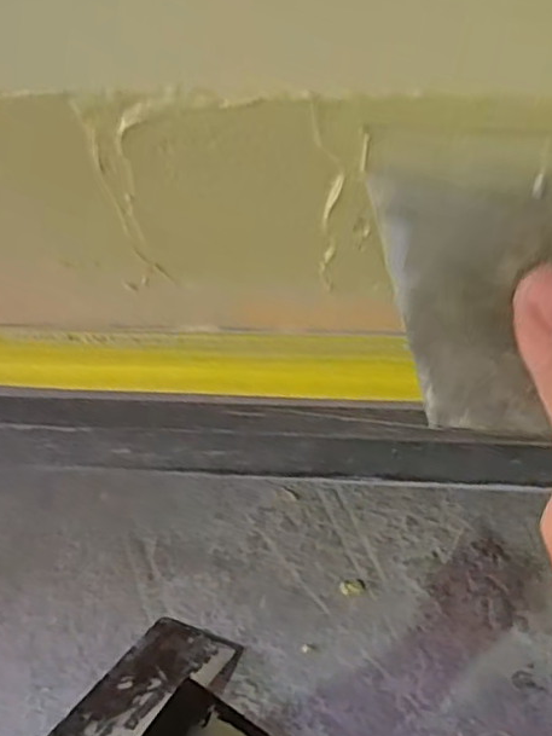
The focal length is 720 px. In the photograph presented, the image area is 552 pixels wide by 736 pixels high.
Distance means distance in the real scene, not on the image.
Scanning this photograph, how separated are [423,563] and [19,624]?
409 millimetres

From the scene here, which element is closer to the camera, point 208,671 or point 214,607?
point 208,671

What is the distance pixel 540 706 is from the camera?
1.959 feet

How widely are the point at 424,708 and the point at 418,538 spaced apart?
172 mm

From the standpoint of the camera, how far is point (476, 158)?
0.553ft

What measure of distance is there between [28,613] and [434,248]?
25.26 inches

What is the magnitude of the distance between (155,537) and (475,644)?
336 millimetres

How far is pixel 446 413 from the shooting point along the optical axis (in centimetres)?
20.6

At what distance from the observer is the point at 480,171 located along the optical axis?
170 mm

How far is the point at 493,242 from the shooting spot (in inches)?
7.05

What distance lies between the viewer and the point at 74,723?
0.563 meters

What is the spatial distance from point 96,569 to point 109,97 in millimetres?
626

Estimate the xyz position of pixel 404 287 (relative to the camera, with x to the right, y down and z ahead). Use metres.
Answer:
(0.031, -0.018, 0.186)

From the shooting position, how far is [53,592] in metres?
0.693

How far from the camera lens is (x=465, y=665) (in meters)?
0.626

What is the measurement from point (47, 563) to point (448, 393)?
2.019 feet

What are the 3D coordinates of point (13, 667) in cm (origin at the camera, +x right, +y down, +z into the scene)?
(-25.5, 29.2, 64.6)

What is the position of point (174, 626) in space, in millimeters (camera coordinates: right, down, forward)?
(-101, 256, 664)

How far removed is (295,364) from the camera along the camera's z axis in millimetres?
253
